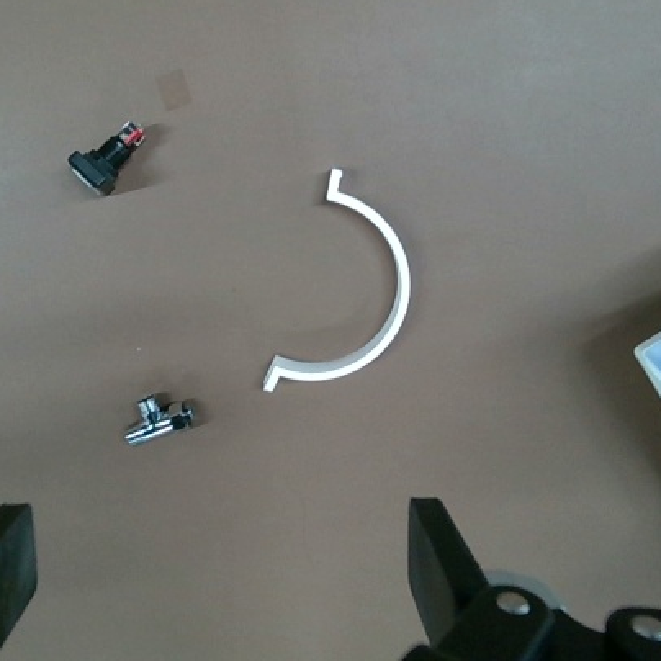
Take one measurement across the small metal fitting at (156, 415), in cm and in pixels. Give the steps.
Physical size ≈ 3.7 cm
Edge pixels: (150, 397), (163, 436)
Size in pixels = √((163 - 150)² + (436 - 397)²) = 41 px
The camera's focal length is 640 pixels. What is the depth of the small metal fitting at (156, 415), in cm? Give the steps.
Depth = focal length · physical size / size in pixels = 640 · 3.7 / 41 = 57.8 cm
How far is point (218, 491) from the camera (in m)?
0.576
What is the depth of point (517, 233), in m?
0.526
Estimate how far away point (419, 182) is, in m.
0.525
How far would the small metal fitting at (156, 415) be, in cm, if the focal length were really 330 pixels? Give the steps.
Depth = focal length · physical size / size in pixels = 330 · 3.7 / 41 = 29.8 cm
